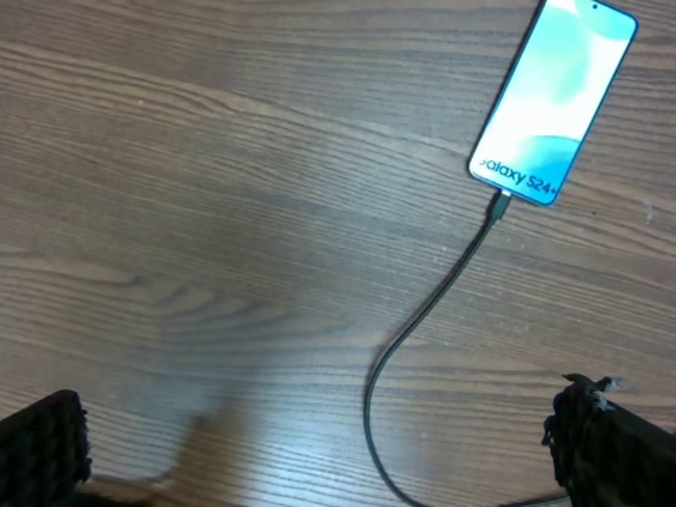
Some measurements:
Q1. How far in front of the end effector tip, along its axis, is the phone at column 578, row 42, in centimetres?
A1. 31.5 centimetres

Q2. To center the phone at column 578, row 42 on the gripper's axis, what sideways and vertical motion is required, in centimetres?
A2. right by 21.0 centimetres / up by 6.5 centimetres

